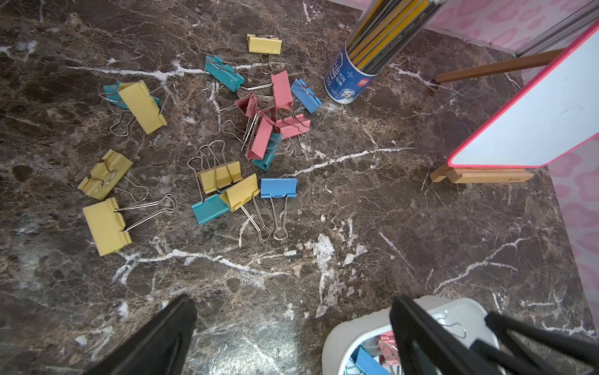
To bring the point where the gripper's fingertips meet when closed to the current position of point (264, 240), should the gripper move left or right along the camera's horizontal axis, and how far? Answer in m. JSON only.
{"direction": "left", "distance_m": 0.037}

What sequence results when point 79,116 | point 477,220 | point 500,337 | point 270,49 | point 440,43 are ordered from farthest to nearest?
point 440,43 → point 477,220 → point 270,49 → point 79,116 → point 500,337

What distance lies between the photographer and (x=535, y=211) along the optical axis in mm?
472

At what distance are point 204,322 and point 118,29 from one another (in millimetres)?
368

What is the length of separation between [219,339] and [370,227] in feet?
0.822

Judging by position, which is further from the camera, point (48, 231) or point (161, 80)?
point (161, 80)

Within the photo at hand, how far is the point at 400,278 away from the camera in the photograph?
1.090 ft

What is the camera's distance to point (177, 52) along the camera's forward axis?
0.296 metres

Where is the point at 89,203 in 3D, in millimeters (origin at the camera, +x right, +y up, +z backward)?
(-226, -17, -232)

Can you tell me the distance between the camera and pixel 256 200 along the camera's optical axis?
0.948 ft

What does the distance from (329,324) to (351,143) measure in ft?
0.844

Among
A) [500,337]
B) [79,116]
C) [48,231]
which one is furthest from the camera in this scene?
[79,116]

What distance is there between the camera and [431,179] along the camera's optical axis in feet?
1.281

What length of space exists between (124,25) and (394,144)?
0.445m

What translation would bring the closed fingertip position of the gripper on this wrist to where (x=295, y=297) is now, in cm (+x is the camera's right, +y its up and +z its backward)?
(0.4, -8.8, -18.4)

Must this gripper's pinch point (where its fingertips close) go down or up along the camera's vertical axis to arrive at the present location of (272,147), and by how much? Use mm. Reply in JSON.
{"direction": "up", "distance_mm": 102}

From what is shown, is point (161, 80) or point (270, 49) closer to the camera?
point (161, 80)

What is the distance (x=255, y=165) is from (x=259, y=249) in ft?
0.358

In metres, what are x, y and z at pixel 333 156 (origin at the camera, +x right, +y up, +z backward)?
(0.066, 0.047, -0.340)

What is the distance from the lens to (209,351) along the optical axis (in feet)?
0.786

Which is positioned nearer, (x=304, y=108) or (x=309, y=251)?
(x=309, y=251)

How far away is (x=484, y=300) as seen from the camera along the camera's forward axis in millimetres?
376

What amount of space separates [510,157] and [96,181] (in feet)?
1.961

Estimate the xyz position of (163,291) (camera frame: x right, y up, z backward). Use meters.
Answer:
(-0.146, -0.111, -0.237)

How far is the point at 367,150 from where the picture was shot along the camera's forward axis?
0.363m

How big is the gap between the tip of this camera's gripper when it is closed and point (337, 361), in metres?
0.187

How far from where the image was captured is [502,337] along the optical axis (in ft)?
0.615
